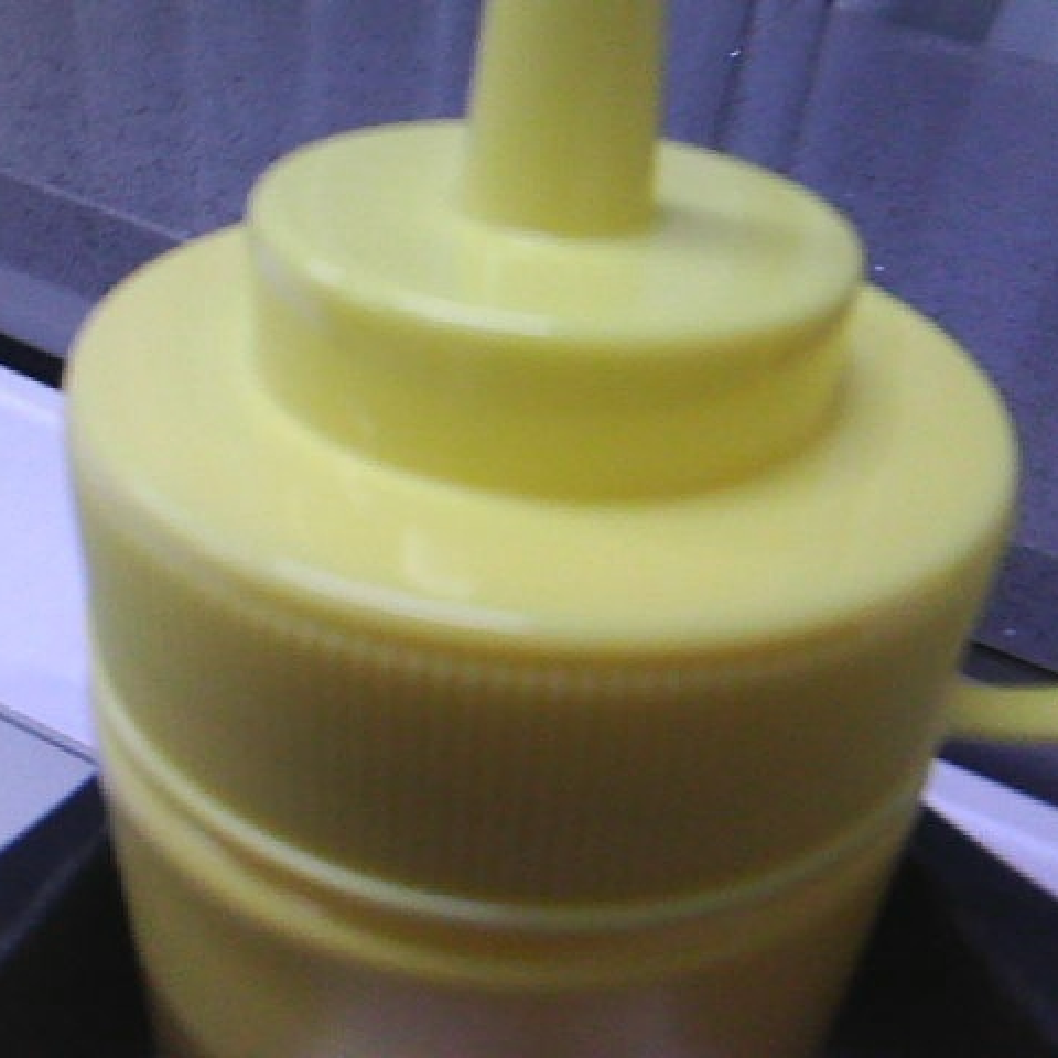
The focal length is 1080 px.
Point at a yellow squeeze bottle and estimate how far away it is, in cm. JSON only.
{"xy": [543, 527], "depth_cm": 5.6}
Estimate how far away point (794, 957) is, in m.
0.069
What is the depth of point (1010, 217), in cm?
52.0
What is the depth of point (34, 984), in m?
0.067
